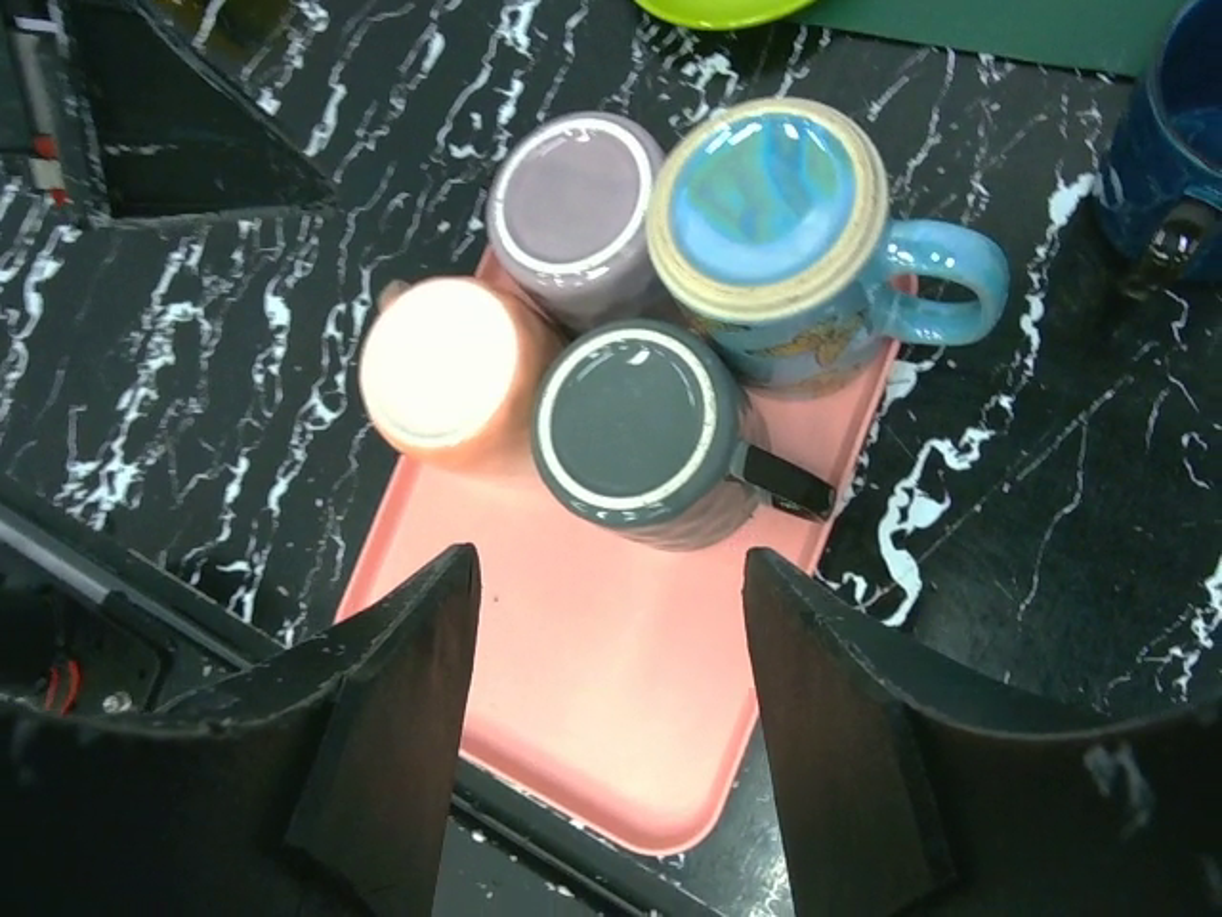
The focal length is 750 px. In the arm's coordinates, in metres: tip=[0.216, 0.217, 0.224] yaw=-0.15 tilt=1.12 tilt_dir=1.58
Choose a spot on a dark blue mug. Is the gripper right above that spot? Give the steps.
Dark blue mug: at (1159, 170)
Where the gripper would land: (761, 603)
Offset right in the image ~ 0.159 m
Offset up in the image ~ 0.143 m
Image right, in the arm's axes = (cos(yaw), sin(yaw)) = (cos(-0.15), sin(-0.15)) = (0.989, -0.149)
Image up, in the arm's axes = (-sin(yaw), cos(yaw)) = (0.149, 0.989)
Move = offset right * image right + offset up * image up = 0.159 * (0.989, -0.149) + 0.143 * (0.149, 0.989) = (0.179, 0.118) m
Target = tip + move = (0.216, 0.217) + (0.179, 0.118) = (0.395, 0.335) m
Length of the move = sqrt(0.179**2 + 0.118**2) = 0.214 m
Lined up (within 0.02 m)? 0.214 >= 0.02, so no
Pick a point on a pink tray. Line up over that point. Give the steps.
Pink tray: at (613, 692)
Where the gripper would land: (761, 603)
Offset right in the image ~ -0.071 m
Offset up in the image ~ -0.040 m
Image right, in the arm's axes = (cos(yaw), sin(yaw)) = (cos(-0.15), sin(-0.15)) = (0.989, -0.149)
Image up, in the arm's axes = (-sin(yaw), cos(yaw)) = (0.149, 0.989)
Move = offset right * image right + offset up * image up = -0.071 * (0.989, -0.149) + (-0.040) * (0.149, 0.989) = (-0.076, -0.029) m
Target = tip + move = (0.216, 0.217) + (-0.076, -0.029) = (0.140, 0.188) m
Length of the move = sqrt((-0.076)**2 + (-0.029)**2) = 0.081 m
Lined up before moving (within 0.02 m)? 0.081 >= 0.02, so no
